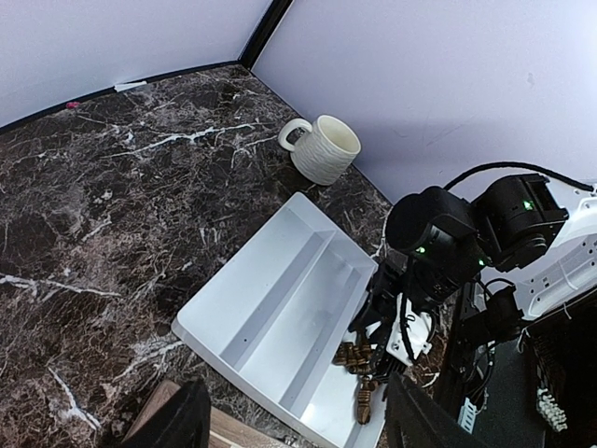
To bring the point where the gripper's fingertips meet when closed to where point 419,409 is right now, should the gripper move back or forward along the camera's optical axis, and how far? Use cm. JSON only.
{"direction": "back", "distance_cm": 2.4}

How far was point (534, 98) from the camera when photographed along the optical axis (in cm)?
45.9

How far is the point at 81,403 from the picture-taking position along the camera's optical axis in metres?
0.21

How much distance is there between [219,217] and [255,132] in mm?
210

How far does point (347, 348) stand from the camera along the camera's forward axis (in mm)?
388

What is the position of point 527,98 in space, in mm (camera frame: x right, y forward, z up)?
(458, 467, 245)

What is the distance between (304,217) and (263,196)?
68 mm

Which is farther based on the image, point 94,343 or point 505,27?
point 505,27

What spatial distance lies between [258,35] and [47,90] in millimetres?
498

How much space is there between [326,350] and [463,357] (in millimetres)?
310

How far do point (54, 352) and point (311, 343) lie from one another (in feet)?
0.94

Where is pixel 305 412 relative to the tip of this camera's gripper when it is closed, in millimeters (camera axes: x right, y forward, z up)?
(14, 226, -156)

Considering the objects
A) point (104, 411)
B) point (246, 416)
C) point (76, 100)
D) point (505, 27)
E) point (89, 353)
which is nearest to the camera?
point (104, 411)

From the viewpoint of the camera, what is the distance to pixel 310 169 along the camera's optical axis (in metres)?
0.54

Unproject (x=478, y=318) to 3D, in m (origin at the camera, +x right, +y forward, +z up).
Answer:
(0.351, 0.509, -0.174)

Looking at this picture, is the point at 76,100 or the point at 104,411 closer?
the point at 104,411

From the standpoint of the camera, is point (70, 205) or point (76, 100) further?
point (76, 100)

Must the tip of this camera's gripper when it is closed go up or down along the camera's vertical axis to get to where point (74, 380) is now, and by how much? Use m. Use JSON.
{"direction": "down", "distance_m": 0.087}

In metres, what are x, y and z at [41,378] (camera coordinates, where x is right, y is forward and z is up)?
(-0.225, 0.205, -0.138)

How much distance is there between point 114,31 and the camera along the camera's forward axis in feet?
1.20

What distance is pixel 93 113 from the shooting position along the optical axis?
0.39 metres

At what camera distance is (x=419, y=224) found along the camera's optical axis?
27.0 centimetres

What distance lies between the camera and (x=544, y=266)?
1.941 ft

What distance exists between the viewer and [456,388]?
45.6cm

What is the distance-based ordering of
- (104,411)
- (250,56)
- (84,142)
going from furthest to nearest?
(250,56) → (84,142) → (104,411)

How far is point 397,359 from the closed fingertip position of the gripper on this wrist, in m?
0.24

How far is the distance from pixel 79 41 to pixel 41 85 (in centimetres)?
8.2
